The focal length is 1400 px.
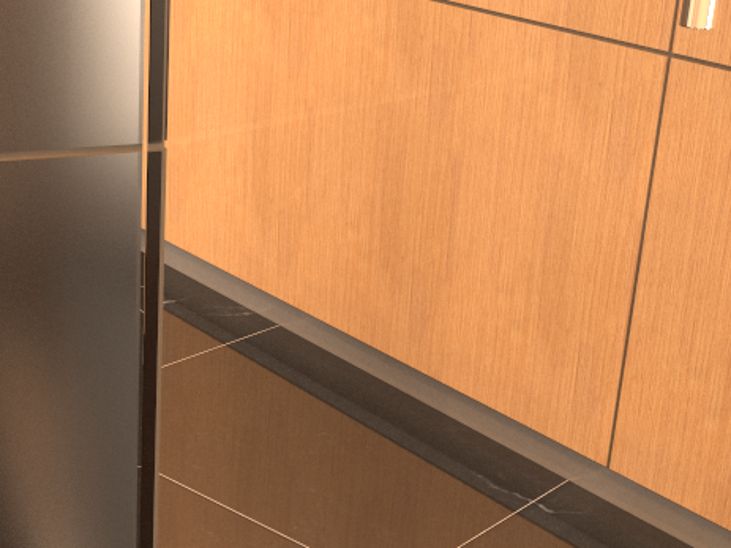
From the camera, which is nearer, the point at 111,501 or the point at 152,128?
the point at 152,128

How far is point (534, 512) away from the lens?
1.23 meters

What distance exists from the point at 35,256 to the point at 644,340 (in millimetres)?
800

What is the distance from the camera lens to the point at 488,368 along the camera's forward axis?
1.25 meters

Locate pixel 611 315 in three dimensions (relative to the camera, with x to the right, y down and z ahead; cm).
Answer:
(20, 3, 113)

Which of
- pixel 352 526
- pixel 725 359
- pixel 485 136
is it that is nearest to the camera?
pixel 725 359

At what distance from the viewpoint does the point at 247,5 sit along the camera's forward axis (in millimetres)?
1437

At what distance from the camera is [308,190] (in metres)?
1.41

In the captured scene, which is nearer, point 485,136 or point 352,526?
point 485,136

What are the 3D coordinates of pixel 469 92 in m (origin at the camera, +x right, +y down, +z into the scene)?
(0.09, -0.16, 1.21)

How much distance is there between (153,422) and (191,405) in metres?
0.10

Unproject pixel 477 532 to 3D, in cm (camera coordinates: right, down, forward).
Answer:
(10, 24, 129)

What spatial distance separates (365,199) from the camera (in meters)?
1.34

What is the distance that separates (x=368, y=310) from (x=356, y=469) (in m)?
0.17

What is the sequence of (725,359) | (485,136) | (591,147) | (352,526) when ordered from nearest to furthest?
(725,359) → (591,147) → (485,136) → (352,526)

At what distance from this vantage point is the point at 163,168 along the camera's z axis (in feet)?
5.29

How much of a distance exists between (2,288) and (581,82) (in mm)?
794

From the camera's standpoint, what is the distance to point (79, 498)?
176cm

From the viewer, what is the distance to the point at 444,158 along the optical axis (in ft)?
4.09

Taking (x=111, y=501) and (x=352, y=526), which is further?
(x=111, y=501)

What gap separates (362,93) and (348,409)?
1.06 feet

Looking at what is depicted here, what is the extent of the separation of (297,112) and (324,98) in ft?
0.15

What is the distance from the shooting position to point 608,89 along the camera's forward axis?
109 centimetres
